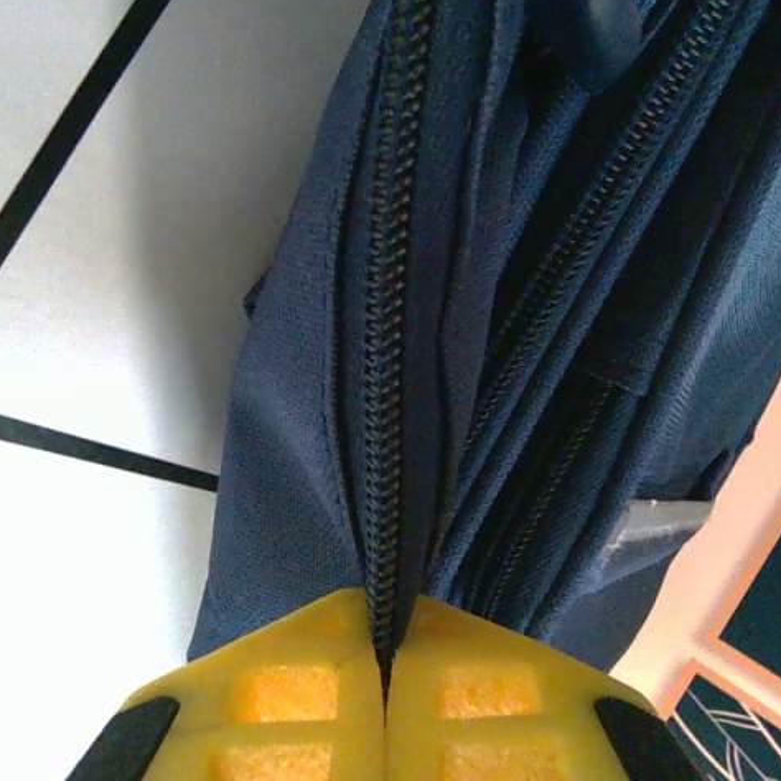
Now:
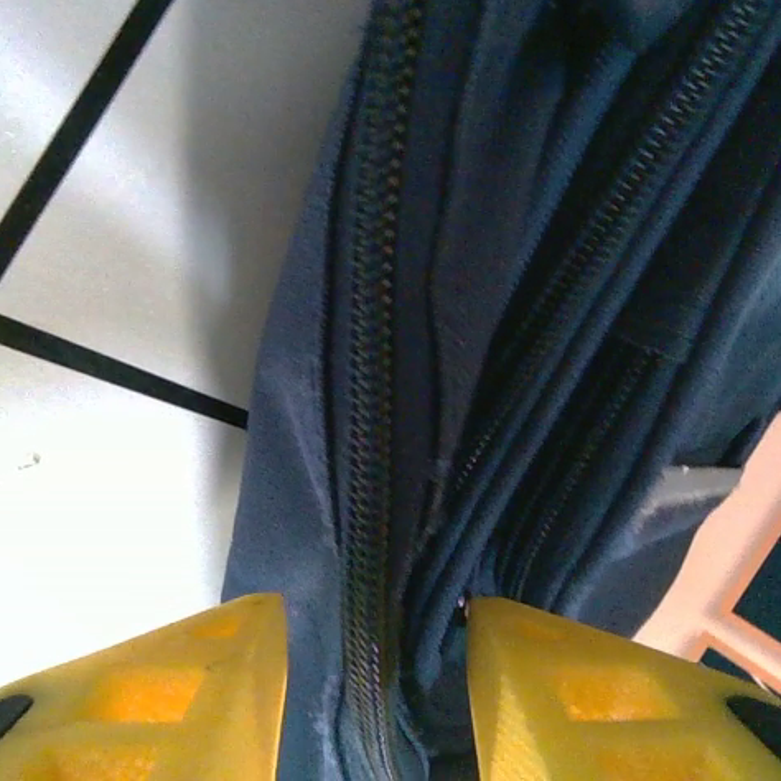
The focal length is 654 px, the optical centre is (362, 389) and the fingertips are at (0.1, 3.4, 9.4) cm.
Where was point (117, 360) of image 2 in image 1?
[60, 431]
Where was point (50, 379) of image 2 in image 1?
out of view
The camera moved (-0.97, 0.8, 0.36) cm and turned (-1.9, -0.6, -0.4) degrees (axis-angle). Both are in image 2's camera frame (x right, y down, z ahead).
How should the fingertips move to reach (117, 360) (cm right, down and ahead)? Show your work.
Same point in image 1: (60, 431)
Lens distortion: small
Without the rotation = (60, 431) rotated by (1.9, 0.6, 0.4) degrees = (69, 407)
Disparity in x = 69 - 117 = -48 px
Pixels from centre = 69 - 362 = -293 px
Depth = (focal length × move right - pixels from centre × move ahead) / disparity = (654 × (-0.97) - (-293) × 0.36) / (-48) = (-634.38 - (-105.48)) / (-48) = -528.9 / (-48) = 11.0 cm
Right of the camera = (x - centre x) × depth / focal length = (117 - 362) × 11.0 / 654 = -4.1 cm
Down from the camera = (y - centre y) × depth / focal length = (360 - 389) × 11.0 / 654 = -0.5 cm
Offset = (right, down, depth) - fingertips = (-4.1, -0.5, 11.0) - (0.1, 3.4, 9.4) = (-4.2, -3.9, 1.6) cm
Between the fingers? no
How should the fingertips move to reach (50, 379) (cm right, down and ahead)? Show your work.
Same point in image 1: out of view, so can't triangulate
Depth ≈ 10.1 cm
Right of the camera = (x - centre x) × depth / focal length = (50 - 362) × 10.1 / 654 = -4.8 cm
Down from the camera = (y - centre y) × depth / focal length = (379 - 389) × 10.1 / 654 = -0.2 cm
Offset = (right, down, depth) - fingertips = (-4.8, -0.2, 10.1) - (0.1, 3.4, 9.4) = (-4.9, -3.6, 0.7) cm
Between the fingers? no
